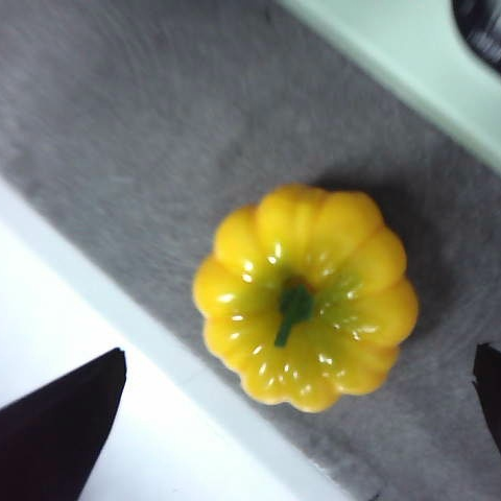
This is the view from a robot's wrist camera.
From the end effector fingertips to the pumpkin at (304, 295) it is 4.4 cm.
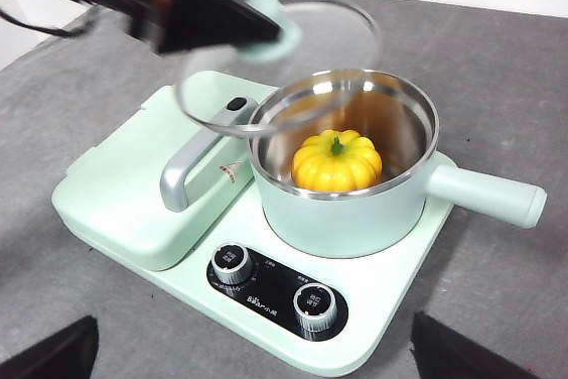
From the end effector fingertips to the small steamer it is 24.7 cm.
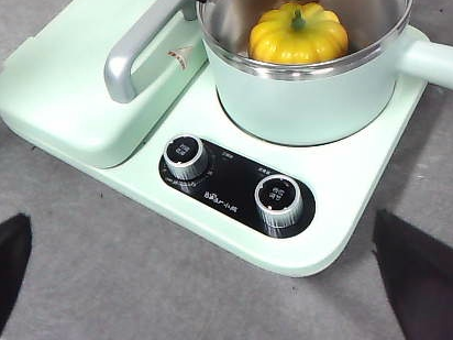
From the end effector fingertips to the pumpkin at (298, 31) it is 30.5 cm.
